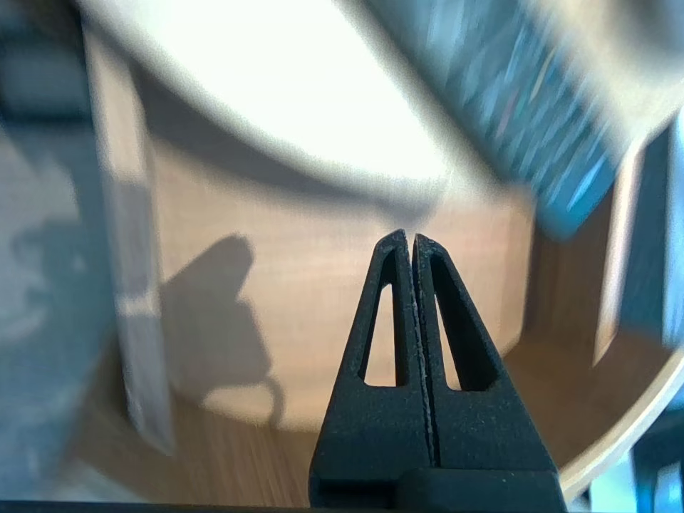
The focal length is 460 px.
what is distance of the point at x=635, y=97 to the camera Its depth is about 198mm.
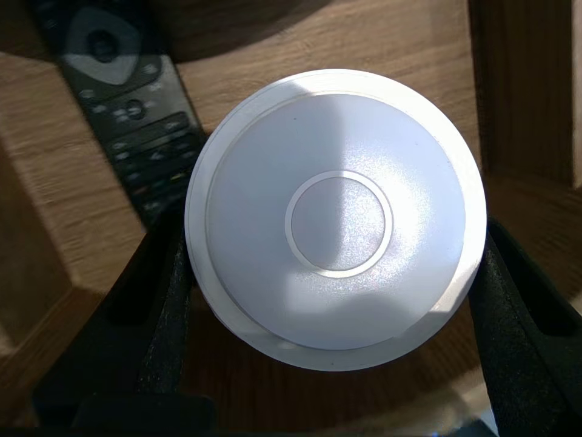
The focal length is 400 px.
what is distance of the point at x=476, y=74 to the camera Its depth is about 218mm.
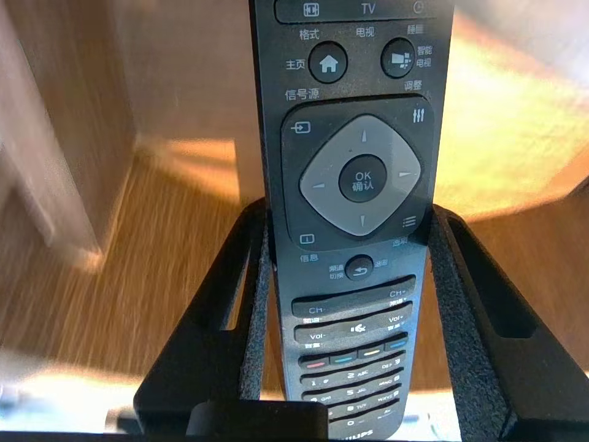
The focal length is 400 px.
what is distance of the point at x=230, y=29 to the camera Its depth is about 150mm.
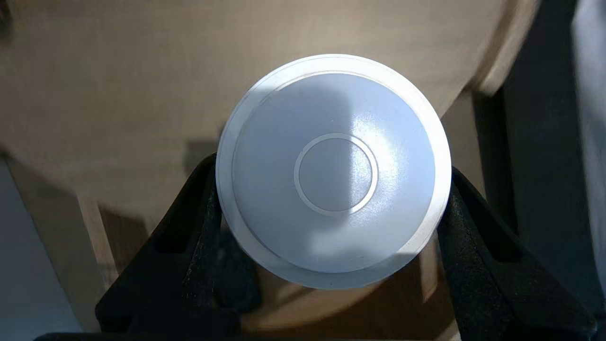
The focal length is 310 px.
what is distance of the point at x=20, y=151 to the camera Its depth is about 208mm.
